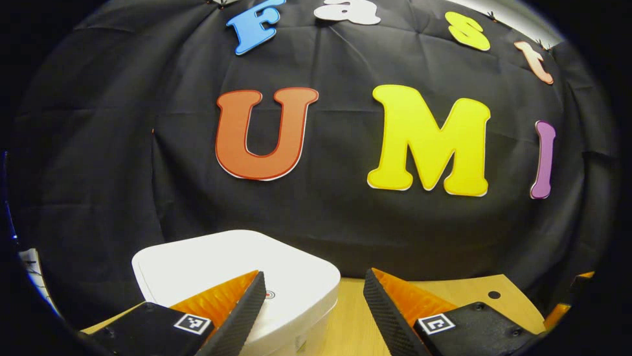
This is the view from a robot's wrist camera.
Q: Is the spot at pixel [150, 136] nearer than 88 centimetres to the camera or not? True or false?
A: true
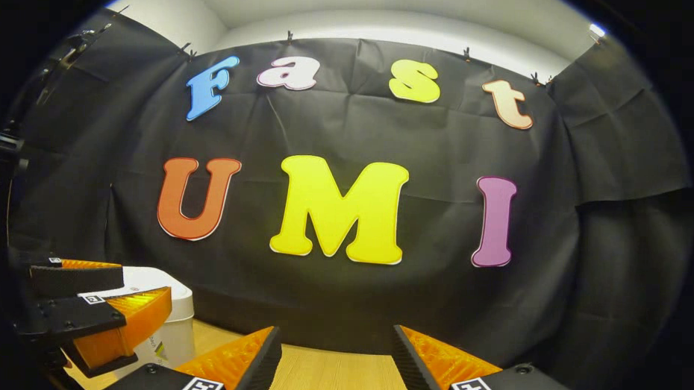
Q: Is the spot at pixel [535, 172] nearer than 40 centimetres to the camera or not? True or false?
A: false
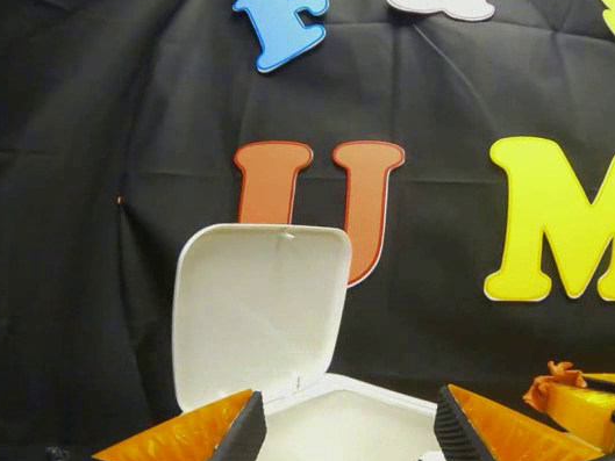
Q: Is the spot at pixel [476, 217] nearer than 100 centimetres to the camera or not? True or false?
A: true
